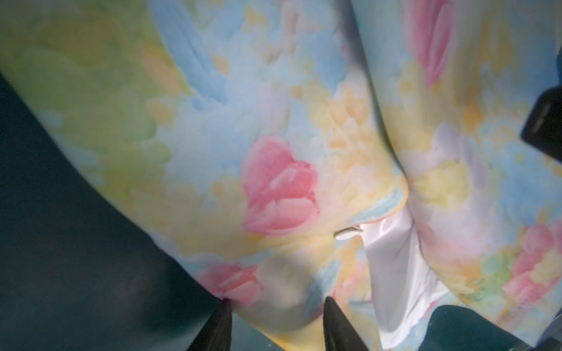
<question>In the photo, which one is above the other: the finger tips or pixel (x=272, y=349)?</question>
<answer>the finger tips</answer>
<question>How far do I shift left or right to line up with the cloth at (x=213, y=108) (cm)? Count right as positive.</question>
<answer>-1.8</answer>
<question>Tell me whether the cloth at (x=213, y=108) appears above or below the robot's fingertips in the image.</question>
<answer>above</answer>
